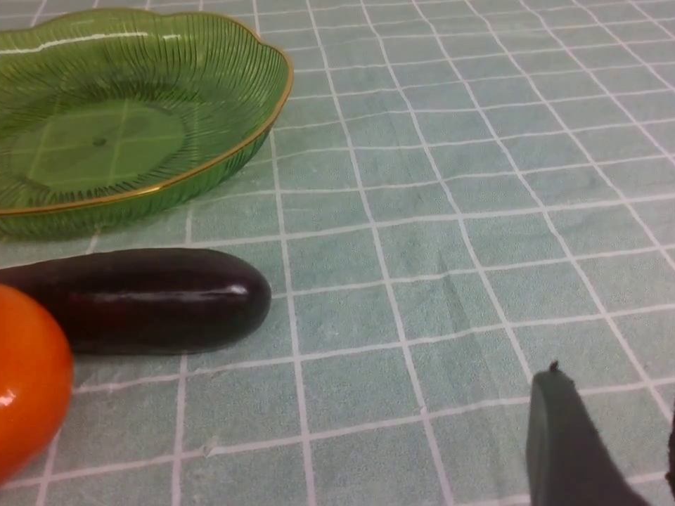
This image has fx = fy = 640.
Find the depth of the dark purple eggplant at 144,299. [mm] 265
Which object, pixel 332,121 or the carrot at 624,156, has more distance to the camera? No carrot visible.
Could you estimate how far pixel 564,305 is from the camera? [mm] 299
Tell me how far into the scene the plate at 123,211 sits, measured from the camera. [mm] 330
